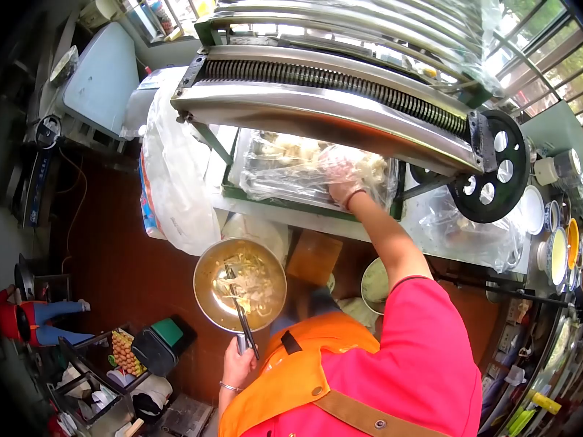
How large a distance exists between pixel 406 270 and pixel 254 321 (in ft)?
1.234

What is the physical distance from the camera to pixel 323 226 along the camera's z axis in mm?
658

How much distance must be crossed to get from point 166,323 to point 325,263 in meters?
1.034

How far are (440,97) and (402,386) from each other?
1.488ft

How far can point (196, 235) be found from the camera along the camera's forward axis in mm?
533

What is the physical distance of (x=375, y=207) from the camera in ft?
1.646

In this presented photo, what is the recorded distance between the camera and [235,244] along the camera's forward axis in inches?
20.46

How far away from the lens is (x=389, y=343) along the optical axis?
219 mm

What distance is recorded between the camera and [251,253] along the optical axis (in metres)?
0.534

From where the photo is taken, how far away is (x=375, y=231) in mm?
453

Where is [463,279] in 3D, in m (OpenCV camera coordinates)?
(1.061, 0.381, 1.050)

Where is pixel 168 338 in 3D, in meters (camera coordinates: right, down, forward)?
(-0.739, 0.706, 1.043)

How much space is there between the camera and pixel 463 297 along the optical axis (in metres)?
1.143

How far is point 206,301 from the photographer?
480 millimetres

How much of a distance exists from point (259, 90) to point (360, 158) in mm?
418

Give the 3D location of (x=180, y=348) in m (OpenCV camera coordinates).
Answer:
(-0.853, 0.978, 1.334)
